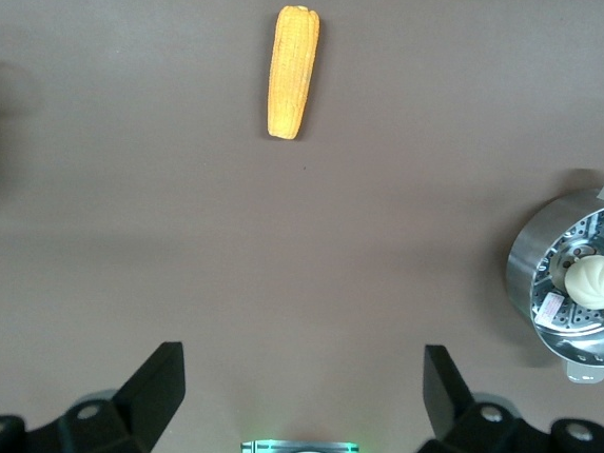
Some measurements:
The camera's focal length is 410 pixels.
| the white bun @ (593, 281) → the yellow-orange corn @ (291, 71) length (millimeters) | 499 |
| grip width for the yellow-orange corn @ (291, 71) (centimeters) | 4.9 |
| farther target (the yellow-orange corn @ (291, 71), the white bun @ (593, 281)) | white bun |
